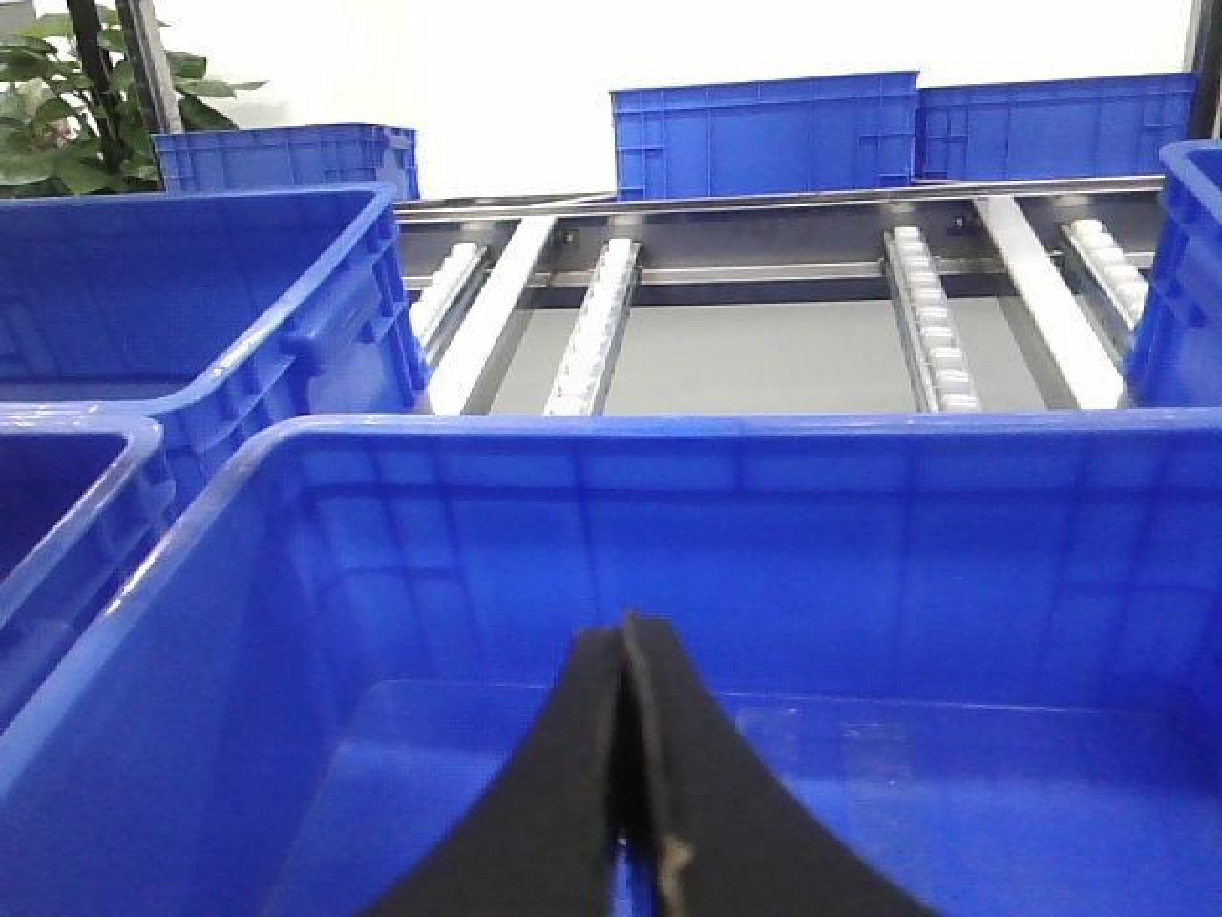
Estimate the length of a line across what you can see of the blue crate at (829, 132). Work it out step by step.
Physical span ≈ 37.8 cm
Edge pixels: (618, 147), (913, 128)
Apparent span = √((913 - 618)² + (147 - 128)²) = 296 px
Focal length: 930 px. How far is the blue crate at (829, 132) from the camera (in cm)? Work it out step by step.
Distance = focal length × physical span / apparent span = 930 × 37.8 / 296 = 118.8 cm
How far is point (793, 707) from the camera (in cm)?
44.5
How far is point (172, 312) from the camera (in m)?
0.75
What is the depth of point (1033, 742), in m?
0.42
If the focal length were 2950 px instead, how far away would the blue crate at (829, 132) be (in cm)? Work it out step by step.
Distance = focal length × physical span / apparent span = 2950 × 37.8 / 296 = 376.7 cm
